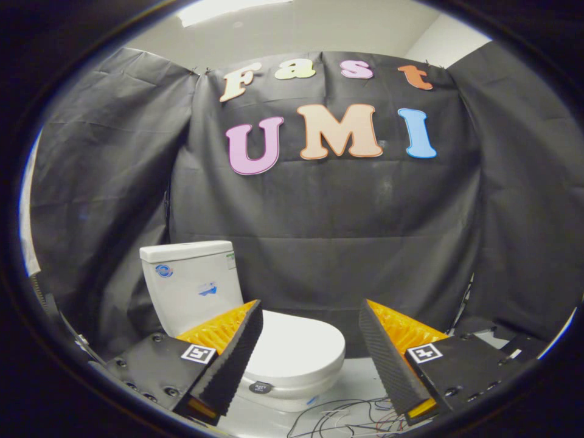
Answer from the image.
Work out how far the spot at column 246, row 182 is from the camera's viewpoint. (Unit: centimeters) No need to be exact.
around 87 cm
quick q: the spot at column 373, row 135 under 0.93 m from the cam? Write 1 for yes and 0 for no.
1
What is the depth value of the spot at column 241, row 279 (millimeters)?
around 864 mm
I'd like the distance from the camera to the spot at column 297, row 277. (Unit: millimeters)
around 817 mm
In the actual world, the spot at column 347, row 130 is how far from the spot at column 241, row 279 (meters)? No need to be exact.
around 0.89 m
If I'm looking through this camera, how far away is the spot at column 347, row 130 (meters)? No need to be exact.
around 0.75 m
